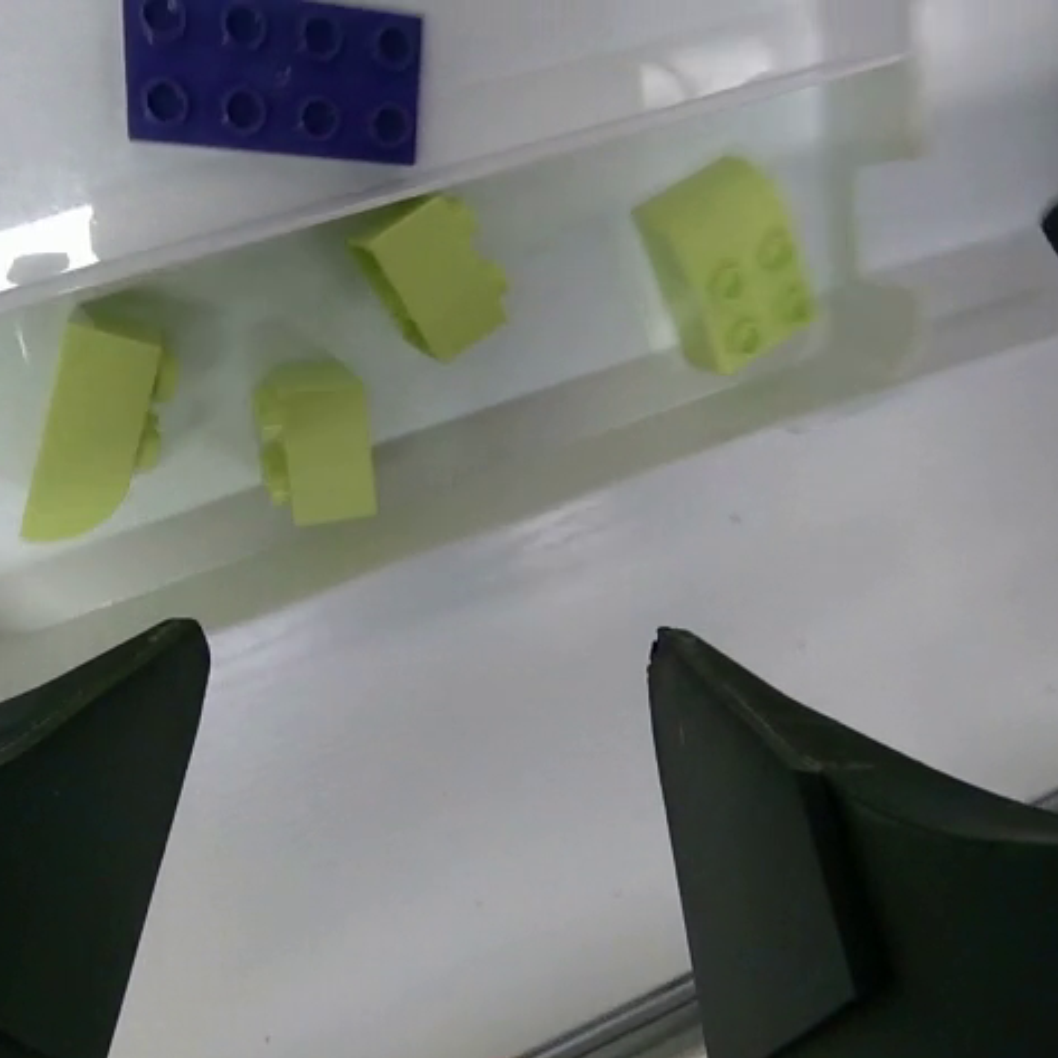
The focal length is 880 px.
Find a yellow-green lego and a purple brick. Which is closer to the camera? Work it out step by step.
Yellow-green lego: pixel (716, 235), depth ≈ 22.2 cm
Purple brick: pixel (276, 77), depth ≈ 18.6 cm
Depths: 18.6 < 22.2
Closer: purple brick
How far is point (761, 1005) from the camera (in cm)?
9.1
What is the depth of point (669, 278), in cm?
23.4
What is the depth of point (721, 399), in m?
0.257
